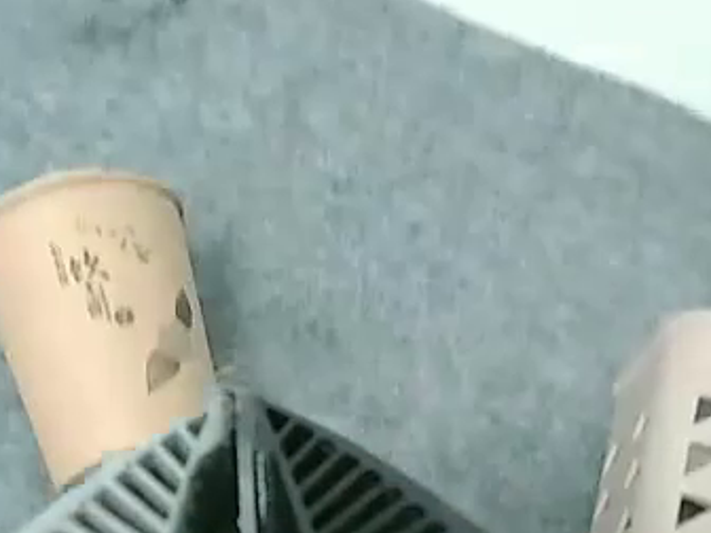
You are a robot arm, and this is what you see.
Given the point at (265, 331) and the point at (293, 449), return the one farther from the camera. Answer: The point at (265, 331)
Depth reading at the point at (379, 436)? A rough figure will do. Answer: 34 centimeters
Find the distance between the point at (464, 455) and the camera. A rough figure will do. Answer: 35 centimeters
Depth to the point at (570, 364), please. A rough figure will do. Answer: 37 centimeters
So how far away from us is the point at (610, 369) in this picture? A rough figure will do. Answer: 37 centimeters
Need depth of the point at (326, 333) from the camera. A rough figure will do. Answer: 36 centimeters
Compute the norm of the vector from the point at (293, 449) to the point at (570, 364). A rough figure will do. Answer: 27 centimeters
